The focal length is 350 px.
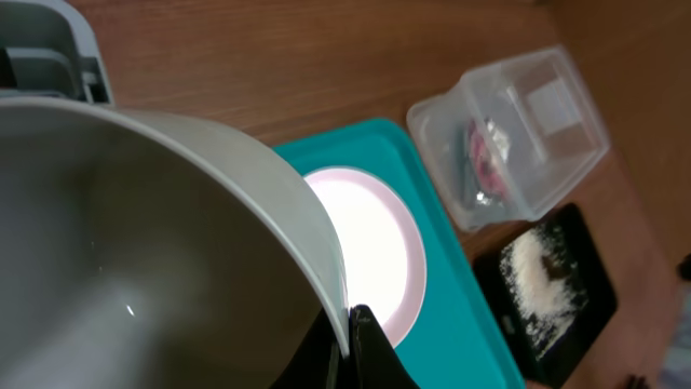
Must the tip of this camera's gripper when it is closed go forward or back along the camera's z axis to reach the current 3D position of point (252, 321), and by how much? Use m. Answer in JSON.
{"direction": "forward", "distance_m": 0.045}

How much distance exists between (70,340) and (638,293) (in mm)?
932

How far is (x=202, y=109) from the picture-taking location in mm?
326

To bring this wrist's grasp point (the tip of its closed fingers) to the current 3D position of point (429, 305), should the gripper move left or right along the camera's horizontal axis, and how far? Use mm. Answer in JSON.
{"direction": "right", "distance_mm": 97}

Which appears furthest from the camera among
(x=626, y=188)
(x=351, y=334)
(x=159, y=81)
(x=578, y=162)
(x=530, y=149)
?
(x=626, y=188)

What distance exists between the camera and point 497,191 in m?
0.446

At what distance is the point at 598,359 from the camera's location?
0.567 m

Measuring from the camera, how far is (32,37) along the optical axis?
0.669 feet

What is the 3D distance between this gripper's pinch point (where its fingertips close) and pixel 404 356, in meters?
0.311

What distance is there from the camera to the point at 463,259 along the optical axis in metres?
0.434

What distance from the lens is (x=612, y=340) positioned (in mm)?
606

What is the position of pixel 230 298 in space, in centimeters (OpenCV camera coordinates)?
(-4.7, 4.2, 14.2)

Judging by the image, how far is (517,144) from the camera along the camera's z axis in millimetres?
602

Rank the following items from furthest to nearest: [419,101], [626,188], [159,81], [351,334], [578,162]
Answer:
[626,188] > [578,162] > [419,101] > [159,81] > [351,334]

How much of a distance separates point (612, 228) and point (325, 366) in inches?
34.69

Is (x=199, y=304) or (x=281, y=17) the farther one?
(x=281, y=17)

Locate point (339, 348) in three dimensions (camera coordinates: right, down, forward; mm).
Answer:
(-1, 30, 70)

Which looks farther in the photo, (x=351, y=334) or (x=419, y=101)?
(x=419, y=101)

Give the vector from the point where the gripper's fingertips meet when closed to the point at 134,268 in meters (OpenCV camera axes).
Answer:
(-0.082, -0.005, 0.040)

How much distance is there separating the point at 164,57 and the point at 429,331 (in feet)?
1.278

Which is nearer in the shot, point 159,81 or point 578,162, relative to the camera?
point 159,81

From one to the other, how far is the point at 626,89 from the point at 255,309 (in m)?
1.062

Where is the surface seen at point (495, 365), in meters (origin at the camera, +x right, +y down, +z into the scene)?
(0.185, 0.212, 0.435)

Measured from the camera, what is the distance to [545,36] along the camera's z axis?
818 millimetres

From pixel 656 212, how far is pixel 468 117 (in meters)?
0.803

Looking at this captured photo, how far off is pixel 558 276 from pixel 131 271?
61.4cm

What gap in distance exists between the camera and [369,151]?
1.375 ft
